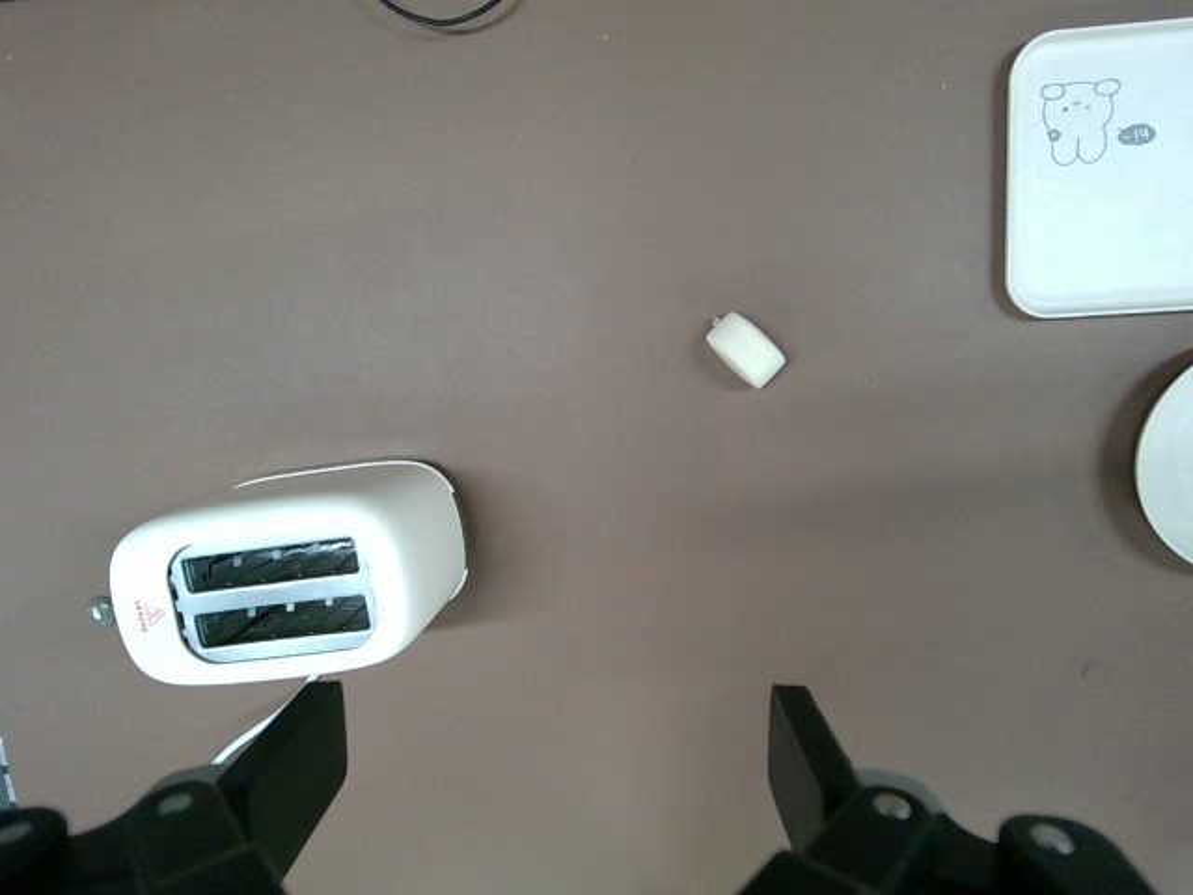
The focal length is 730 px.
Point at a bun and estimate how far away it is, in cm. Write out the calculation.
Pixel: (746, 351)
Edge pixels: (712, 320), (775, 375)
Span in the image = sqrt((775 - 712)^2 + (375 - 320)^2) = 84 px
True span: about 7.0 cm
Distance = focal length * true span / span in the image = 730 * 7.0 / 84 = 60.8 cm
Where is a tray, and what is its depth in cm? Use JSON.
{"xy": [1110, 168], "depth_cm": 57.7}
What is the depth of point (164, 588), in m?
0.510
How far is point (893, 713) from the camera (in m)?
0.653
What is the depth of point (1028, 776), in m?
0.653
